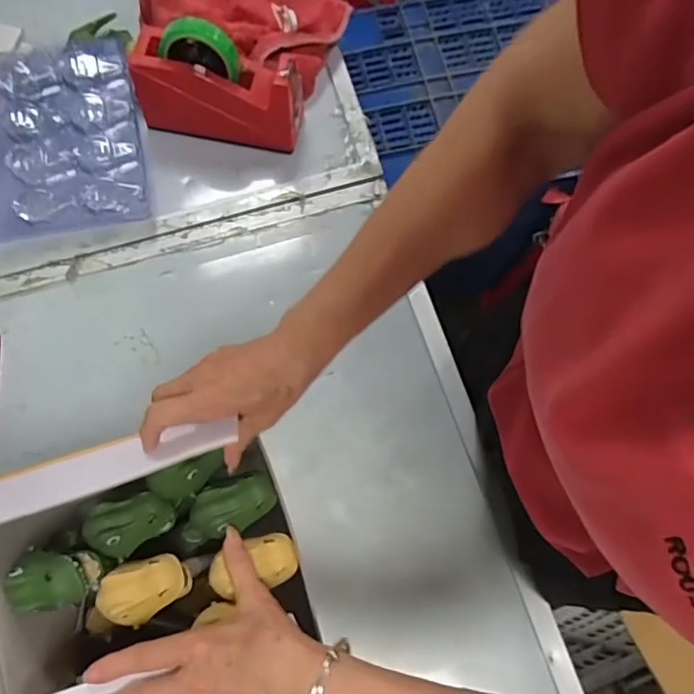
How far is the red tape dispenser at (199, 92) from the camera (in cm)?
67.2
